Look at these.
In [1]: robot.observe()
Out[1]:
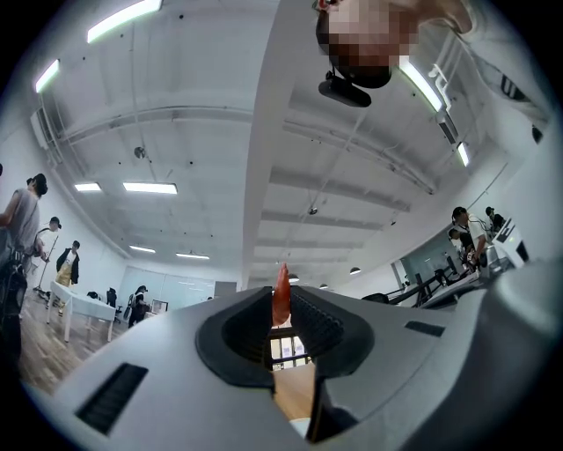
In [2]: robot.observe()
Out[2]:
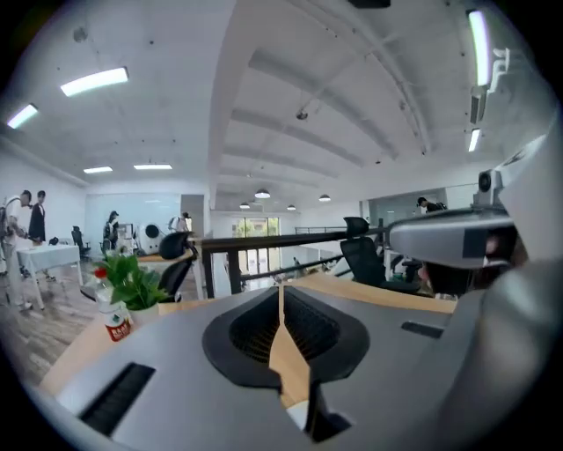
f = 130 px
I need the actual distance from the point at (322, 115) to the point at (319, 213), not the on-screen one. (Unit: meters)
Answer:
~5.45 m
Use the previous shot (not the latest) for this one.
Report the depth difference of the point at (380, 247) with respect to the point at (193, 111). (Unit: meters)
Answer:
~4.02 m
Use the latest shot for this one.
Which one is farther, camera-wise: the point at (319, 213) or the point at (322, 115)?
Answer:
the point at (319, 213)
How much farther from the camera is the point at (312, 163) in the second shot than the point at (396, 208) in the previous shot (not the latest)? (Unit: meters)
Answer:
1.48 m
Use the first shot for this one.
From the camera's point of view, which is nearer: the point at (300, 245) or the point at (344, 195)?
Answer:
the point at (344, 195)
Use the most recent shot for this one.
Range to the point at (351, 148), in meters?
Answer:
~4.05 m
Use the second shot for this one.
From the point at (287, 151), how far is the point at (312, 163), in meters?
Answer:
~1.45 m
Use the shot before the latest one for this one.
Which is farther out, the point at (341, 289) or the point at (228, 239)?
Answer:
the point at (341, 289)
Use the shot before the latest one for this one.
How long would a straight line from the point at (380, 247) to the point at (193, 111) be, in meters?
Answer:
~7.82 m
